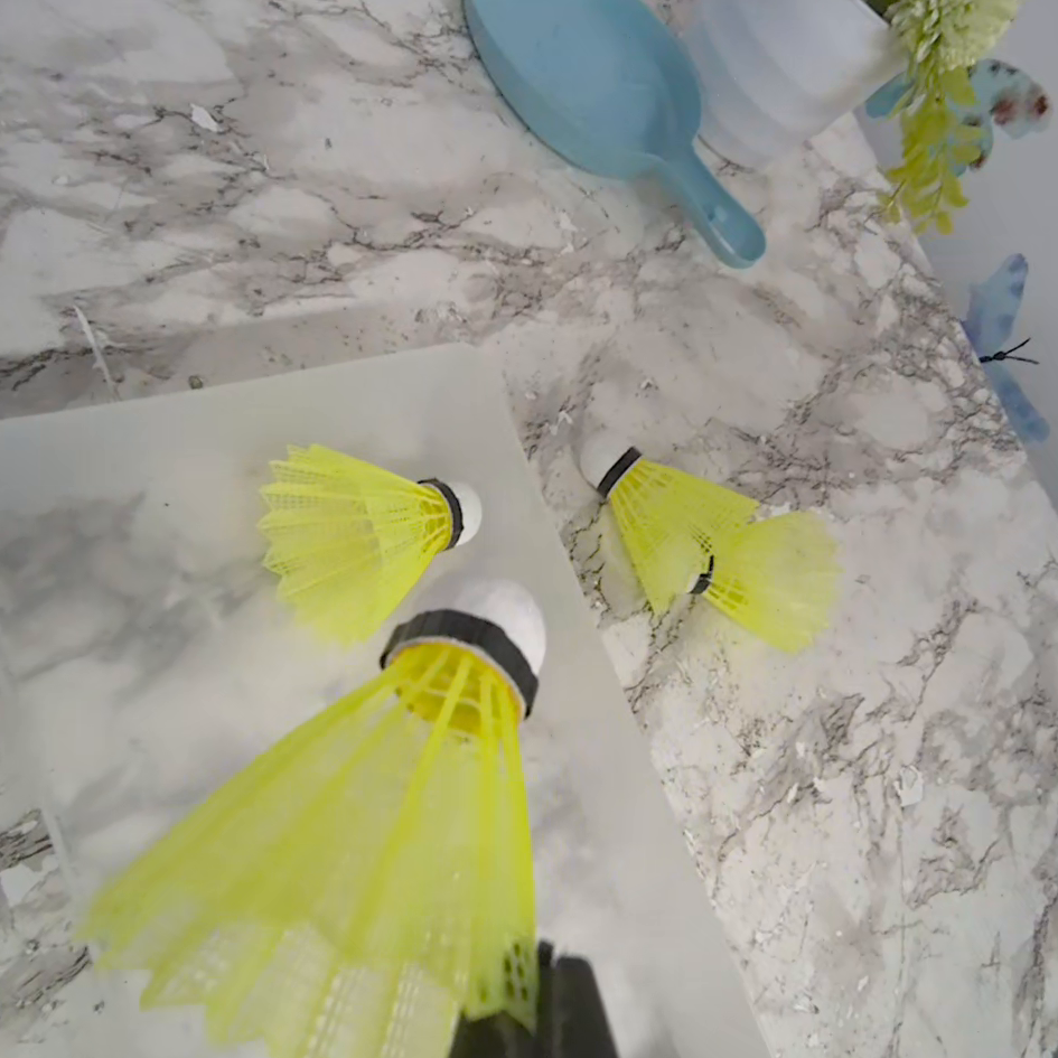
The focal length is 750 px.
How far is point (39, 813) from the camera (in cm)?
22.1
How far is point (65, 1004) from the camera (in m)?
0.212
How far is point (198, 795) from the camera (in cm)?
24.1
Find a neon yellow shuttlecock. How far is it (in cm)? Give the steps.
Position in the image: (361, 527)
Endpoints: (334, 640), (381, 468)
Apparent size = √((381 − 334)² + (640 − 468)²) = 178 px
Real size ≈ 5.7 cm
Distance = focal length × real size ÷ apparent size = 750 × 5.7 ÷ 178 = 24.0 cm
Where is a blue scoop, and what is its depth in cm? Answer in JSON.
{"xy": [584, 61], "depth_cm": 43.4}
